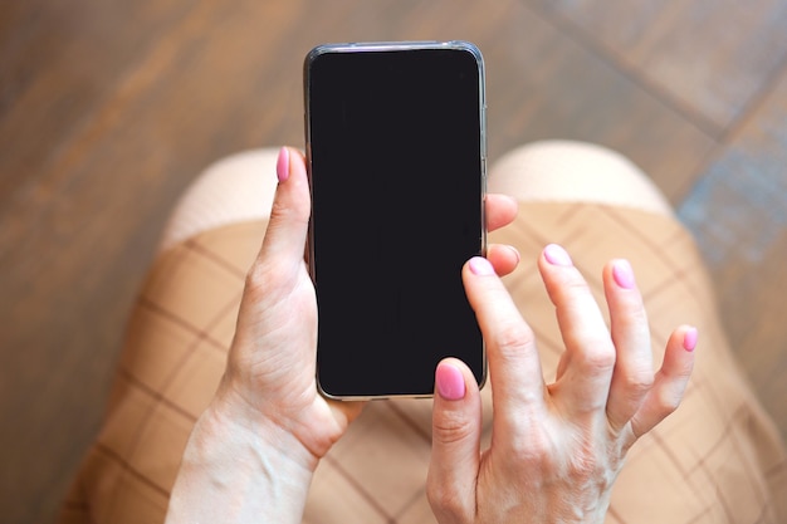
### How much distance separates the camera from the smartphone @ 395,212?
485 mm from the camera.

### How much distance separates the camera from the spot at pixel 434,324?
490 mm from the camera.

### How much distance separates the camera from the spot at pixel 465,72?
474 mm from the camera.

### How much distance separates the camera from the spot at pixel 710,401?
538 mm from the camera.

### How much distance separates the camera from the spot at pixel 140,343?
562 mm from the camera.

